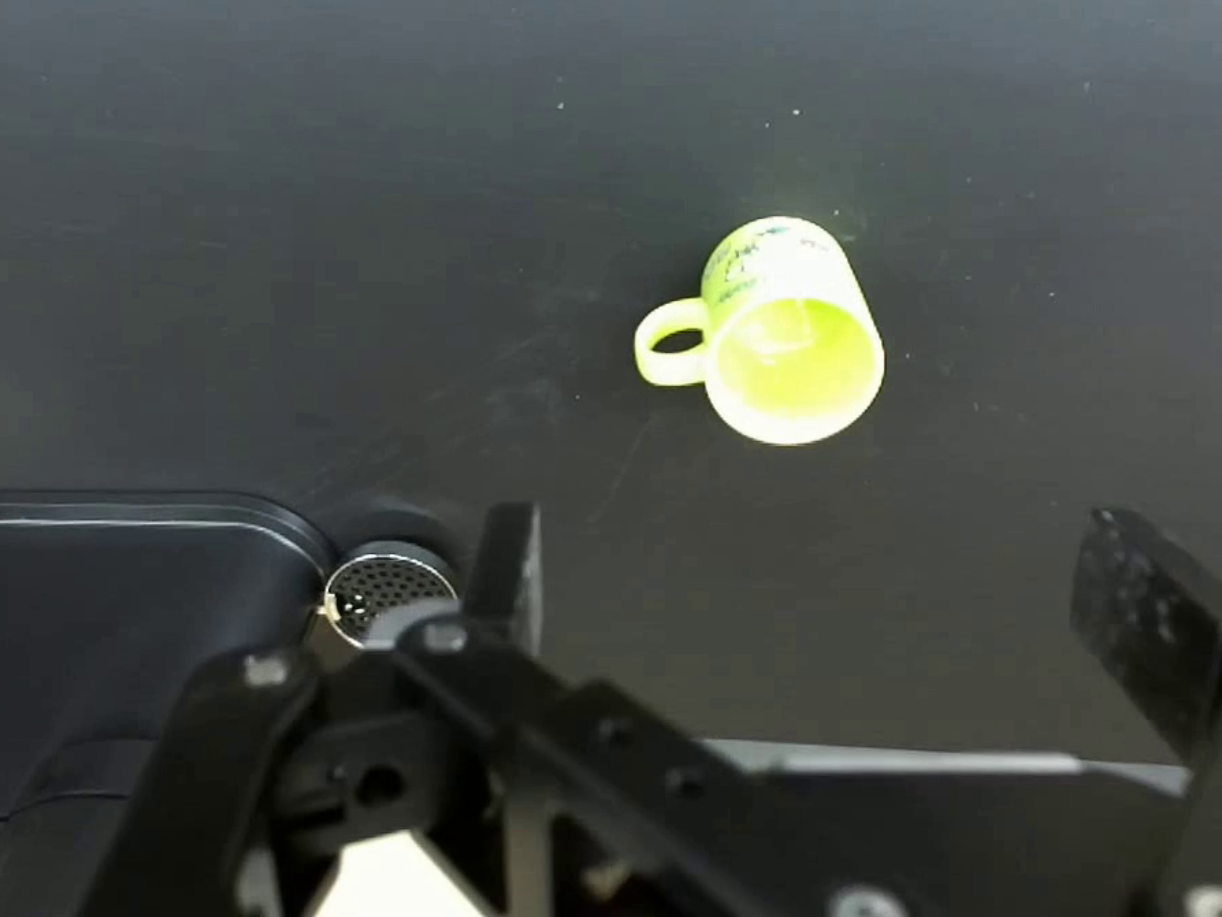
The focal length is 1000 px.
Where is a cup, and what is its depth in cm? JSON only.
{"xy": [782, 360], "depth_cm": 56.2}
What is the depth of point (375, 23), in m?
0.499
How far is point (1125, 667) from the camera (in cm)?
14.5
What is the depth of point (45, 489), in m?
0.671
